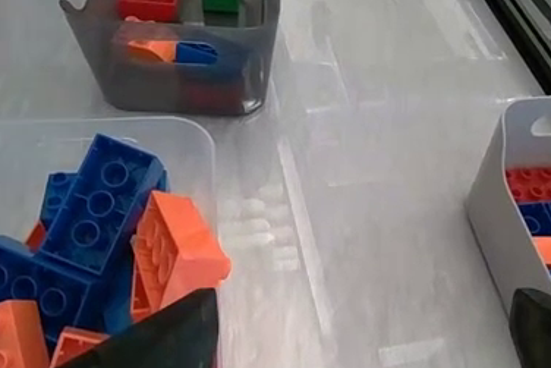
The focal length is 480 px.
Q: Does the blue block seen at (x=120, y=170) fail to be nearer the lens than the small red plastic cube seen at (x=147, y=0)?
A: no
Q: If someone said the camera shows the blue block seen at (x=120, y=170) on the gripper's right, would you disagree or agree?
A: disagree
Q: If the two objects were actually the same size, which would look bigger in the image, the small red plastic cube seen at (x=147, y=0) or the blue block seen at (x=120, y=170)?
A: the blue block
